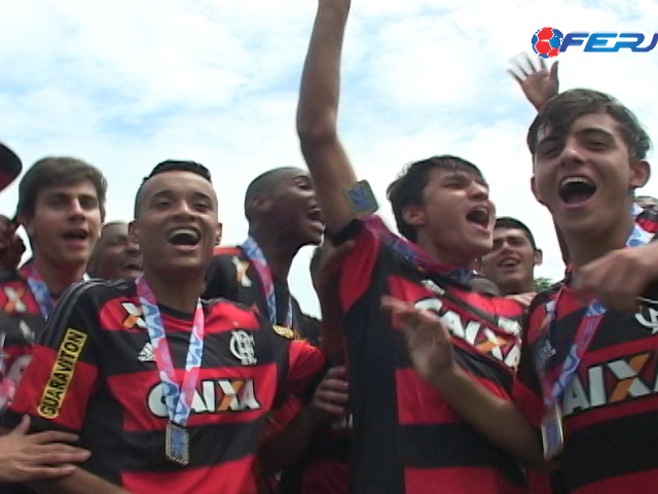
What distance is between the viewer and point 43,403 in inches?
116

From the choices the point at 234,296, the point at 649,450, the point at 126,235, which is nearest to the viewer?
the point at 649,450

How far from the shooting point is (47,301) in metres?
4.27

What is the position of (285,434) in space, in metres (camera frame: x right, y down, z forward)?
(-0.20, 0.87, 3.58)

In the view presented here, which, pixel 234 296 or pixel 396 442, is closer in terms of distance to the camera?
pixel 396 442

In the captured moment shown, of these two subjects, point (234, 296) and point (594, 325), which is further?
point (234, 296)

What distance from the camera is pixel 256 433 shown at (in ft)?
10.7

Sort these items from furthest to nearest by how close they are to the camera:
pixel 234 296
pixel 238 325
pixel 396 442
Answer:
1. pixel 234 296
2. pixel 238 325
3. pixel 396 442

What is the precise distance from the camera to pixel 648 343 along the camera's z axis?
8.30 ft

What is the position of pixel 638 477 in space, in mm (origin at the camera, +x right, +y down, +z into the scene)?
(979, 726, 2454)

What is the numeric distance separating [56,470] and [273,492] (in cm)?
125

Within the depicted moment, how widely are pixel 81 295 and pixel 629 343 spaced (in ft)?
6.94

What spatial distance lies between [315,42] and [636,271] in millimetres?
1839

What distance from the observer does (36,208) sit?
458 centimetres

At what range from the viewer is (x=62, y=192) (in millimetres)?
4578

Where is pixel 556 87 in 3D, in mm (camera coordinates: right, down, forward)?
(1334, -931, 4550)

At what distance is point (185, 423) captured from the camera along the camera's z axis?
3011mm

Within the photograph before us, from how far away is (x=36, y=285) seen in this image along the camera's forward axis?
4.34m

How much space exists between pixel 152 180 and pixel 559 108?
190 centimetres

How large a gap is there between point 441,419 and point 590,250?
873 millimetres

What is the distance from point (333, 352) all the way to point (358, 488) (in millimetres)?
813

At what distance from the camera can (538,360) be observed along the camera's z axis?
291cm
